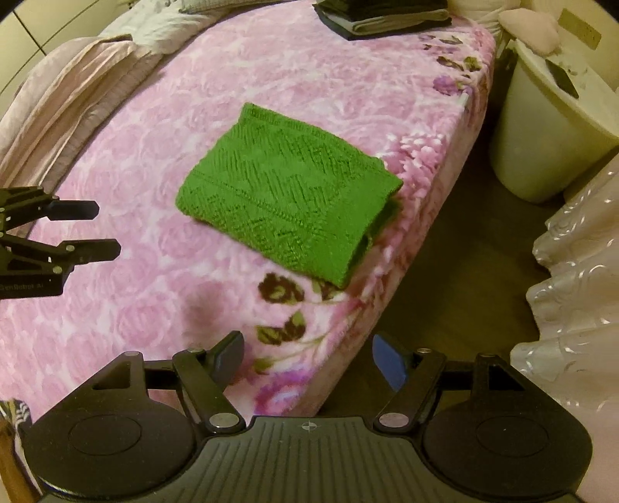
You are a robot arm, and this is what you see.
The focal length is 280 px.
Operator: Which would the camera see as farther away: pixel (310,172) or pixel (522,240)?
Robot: pixel (522,240)
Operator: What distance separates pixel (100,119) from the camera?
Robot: roughly 54 cm
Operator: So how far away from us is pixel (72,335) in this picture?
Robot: roughly 40 cm
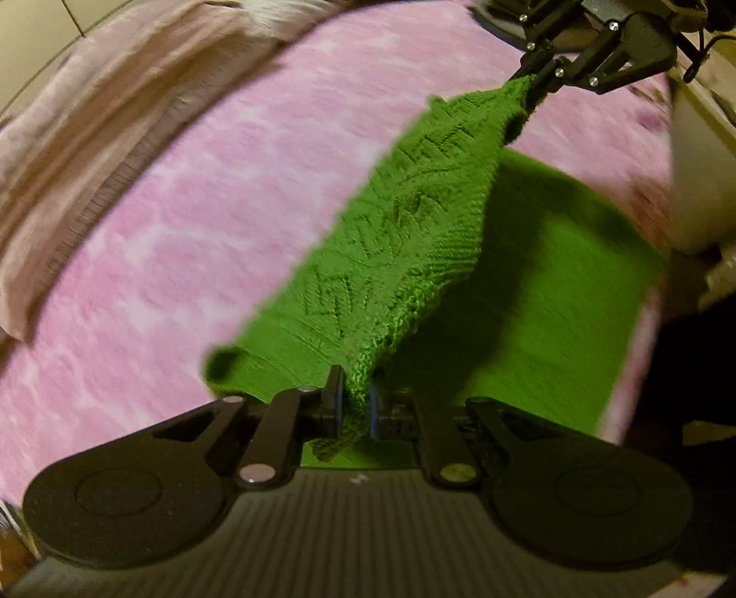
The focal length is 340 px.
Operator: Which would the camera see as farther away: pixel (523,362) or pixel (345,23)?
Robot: pixel (345,23)
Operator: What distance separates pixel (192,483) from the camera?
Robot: roughly 5 cm
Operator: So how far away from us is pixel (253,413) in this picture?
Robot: roughly 9 cm
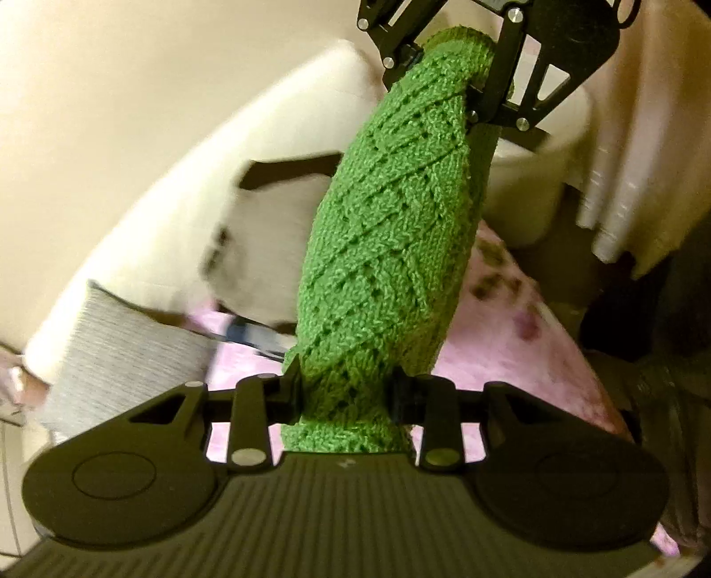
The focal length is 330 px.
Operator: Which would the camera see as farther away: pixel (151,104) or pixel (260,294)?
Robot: pixel (151,104)
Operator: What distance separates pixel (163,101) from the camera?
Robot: roughly 59 cm
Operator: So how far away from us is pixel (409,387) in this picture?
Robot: roughly 10 cm
